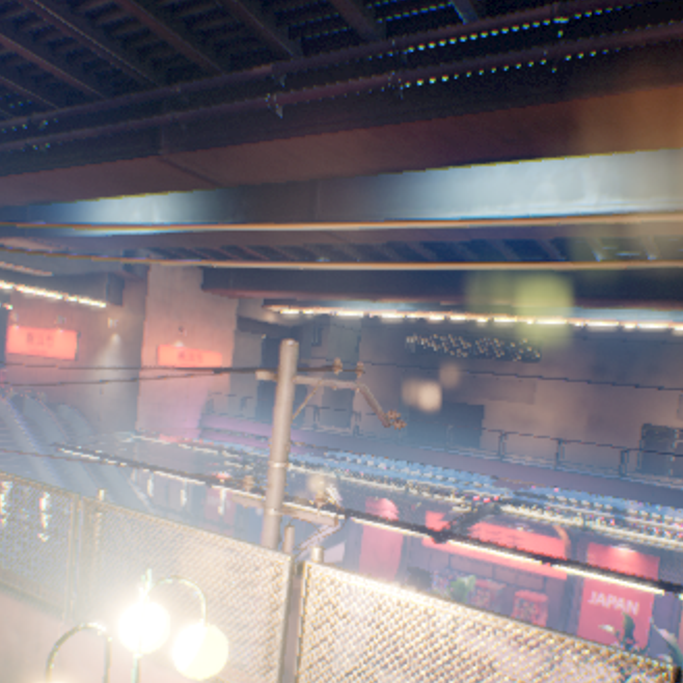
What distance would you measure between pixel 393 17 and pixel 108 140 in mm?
7483

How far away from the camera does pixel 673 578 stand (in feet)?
75.7

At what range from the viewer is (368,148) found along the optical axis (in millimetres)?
12765

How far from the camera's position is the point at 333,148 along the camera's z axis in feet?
42.7

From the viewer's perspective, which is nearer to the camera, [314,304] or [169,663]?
[169,663]

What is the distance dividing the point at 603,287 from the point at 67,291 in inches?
953

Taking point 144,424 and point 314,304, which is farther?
point 314,304

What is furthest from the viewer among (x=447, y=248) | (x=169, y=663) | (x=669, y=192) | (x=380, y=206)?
(x=447, y=248)

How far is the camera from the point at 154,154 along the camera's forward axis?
14947mm

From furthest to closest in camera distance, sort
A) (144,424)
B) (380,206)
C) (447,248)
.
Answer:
(144,424) > (447,248) > (380,206)

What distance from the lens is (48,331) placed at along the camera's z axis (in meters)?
38.9

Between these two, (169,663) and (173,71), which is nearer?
(169,663)

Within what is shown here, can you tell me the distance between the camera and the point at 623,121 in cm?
1031

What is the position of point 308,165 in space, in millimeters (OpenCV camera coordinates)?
(-631, -3393, 14129)

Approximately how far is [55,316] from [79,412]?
6075 millimetres

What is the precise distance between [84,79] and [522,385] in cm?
3944

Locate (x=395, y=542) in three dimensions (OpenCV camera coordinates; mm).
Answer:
(2528, 9438, 29563)

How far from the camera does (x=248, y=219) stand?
68.0 feet

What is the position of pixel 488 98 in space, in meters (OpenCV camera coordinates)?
(2.25, -3.54, 10.67)

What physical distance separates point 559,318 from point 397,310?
8868mm

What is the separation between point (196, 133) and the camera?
562 inches

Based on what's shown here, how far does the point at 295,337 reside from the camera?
46.5 metres

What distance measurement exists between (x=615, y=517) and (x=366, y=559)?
38.9 ft
